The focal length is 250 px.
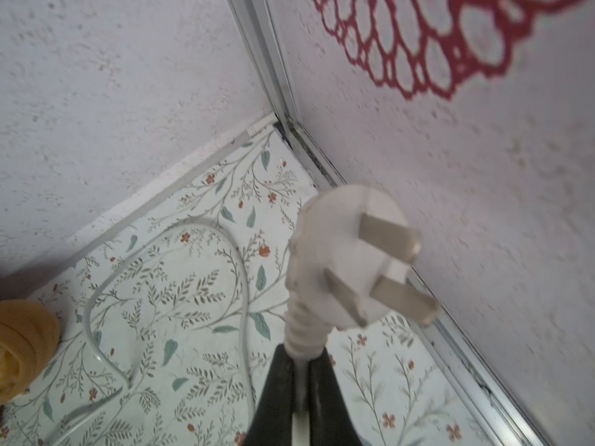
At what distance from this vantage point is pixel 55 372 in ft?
1.20

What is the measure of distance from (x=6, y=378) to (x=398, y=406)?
461 millimetres

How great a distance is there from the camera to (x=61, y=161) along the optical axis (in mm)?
327

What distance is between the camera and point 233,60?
344 mm

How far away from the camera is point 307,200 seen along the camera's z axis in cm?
35.6

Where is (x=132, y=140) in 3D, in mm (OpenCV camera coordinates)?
(-234, -110, 356)

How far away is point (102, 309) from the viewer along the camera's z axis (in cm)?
37.8

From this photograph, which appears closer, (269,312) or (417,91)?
(417,91)

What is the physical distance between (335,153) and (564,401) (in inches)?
13.02

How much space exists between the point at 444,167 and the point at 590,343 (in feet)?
0.41

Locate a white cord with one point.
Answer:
[301, 332]

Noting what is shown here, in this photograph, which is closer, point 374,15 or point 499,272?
point 374,15

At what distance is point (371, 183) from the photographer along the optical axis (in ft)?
1.03

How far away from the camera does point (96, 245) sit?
1.363ft

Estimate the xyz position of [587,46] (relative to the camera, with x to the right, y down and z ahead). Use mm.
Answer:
(90, -51, 75)

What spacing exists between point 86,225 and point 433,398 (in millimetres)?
551

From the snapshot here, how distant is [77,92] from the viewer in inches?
11.05

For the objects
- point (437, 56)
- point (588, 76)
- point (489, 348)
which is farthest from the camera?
point (489, 348)
